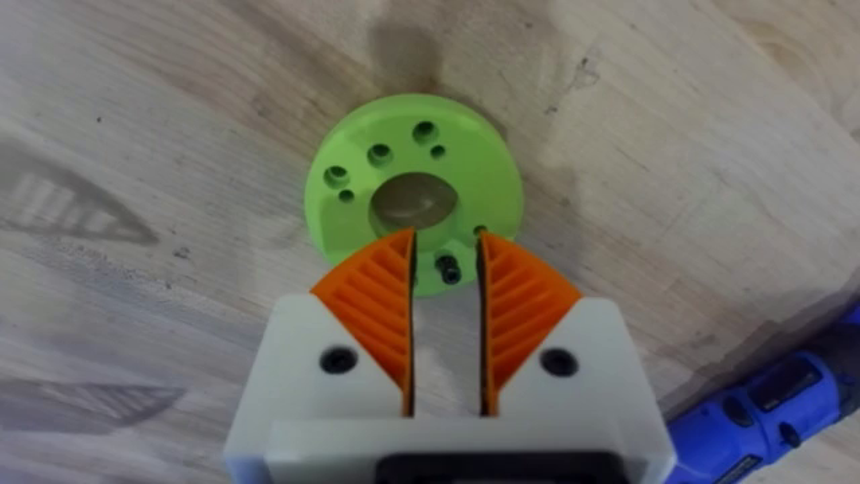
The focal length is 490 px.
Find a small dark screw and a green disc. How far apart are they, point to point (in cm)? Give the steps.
Small dark screw: at (449, 269), depth ~ 22.1 cm
Green disc: at (403, 163), depth ~ 18.4 cm
Gap across the image ~ 4.6 cm
Depth gap = 22.1 - 18.4 = 3.7 cm
Straight-line distance = sqrt(gap across the image**2 + depth gap**2) = sqrt(4.6**2 + 3.7**2) = 5.9 cm
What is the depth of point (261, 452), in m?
0.096
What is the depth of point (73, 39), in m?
0.173
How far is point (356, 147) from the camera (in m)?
0.179
